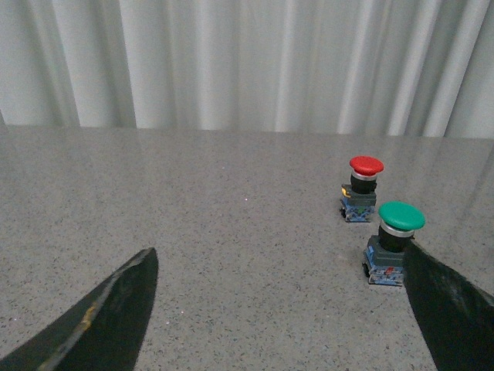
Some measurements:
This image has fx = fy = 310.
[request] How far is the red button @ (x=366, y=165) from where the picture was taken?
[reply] 13.4 in
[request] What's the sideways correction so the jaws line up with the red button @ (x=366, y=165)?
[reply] right: 4.9 in
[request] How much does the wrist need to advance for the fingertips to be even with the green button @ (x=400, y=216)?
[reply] 5.2 in
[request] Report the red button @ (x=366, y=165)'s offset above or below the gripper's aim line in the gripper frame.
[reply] down: 3.1 in
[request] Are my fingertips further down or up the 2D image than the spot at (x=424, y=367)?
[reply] up
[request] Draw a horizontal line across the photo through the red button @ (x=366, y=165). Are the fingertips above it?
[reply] no
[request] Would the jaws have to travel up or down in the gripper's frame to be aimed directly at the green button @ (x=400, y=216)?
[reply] down
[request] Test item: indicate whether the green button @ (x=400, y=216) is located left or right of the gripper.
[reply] right
